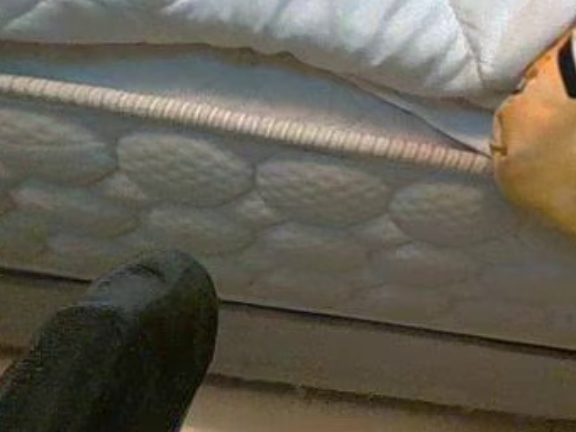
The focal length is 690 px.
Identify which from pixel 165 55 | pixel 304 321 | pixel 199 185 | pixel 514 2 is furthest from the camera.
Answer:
pixel 304 321

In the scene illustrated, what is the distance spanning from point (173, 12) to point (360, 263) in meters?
0.186

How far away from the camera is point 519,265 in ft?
1.222

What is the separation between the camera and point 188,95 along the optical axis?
1.020 ft

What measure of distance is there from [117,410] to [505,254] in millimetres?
322

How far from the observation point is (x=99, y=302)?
0.262 ft

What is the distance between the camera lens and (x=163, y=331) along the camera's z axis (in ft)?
0.270

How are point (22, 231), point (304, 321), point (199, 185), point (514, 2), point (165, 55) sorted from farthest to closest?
1. point (304, 321)
2. point (22, 231)
3. point (199, 185)
4. point (165, 55)
5. point (514, 2)

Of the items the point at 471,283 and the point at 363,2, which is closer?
the point at 363,2

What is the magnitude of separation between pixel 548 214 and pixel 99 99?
20.2 cm

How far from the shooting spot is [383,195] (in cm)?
33.8

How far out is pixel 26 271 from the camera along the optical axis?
49.9 cm

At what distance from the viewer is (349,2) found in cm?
26.7

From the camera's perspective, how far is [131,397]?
7.4 cm

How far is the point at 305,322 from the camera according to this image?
0.513m

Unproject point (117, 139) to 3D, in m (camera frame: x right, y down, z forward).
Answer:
(-0.079, -0.036, 0.337)

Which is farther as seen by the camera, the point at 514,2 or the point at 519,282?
the point at 519,282

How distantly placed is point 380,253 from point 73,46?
18.7 centimetres

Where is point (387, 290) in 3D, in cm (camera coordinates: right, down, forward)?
(6.3, 4.7, 43.0)

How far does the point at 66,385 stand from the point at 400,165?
0.262m

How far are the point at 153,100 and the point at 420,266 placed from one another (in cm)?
17.6

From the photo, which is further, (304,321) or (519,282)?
(304,321)

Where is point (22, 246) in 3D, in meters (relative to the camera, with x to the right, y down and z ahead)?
(-0.164, 0.019, 0.457)
